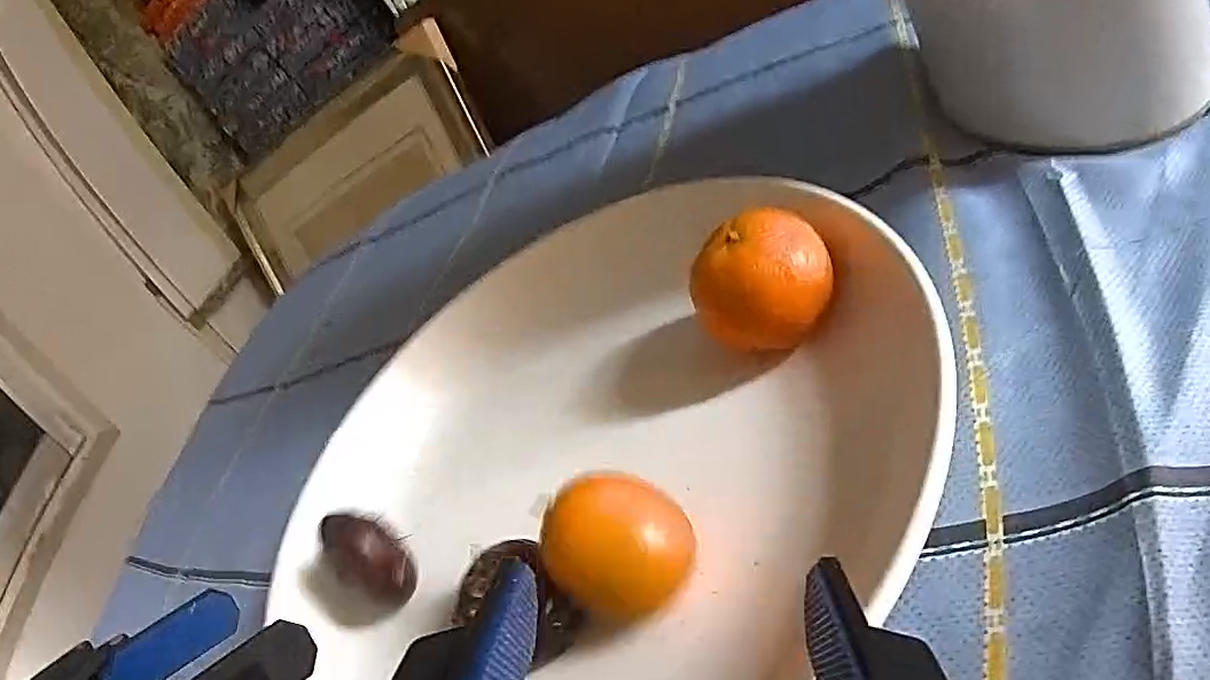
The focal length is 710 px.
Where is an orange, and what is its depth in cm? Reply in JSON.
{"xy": [765, 265], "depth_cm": 20.8}
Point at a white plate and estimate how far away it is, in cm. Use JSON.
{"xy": [567, 364], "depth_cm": 28.9}
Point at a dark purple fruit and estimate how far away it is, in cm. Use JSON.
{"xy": [364, 549], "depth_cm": 22.2}
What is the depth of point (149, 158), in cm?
113.4
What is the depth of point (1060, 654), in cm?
13.4
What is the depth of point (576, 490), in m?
0.180
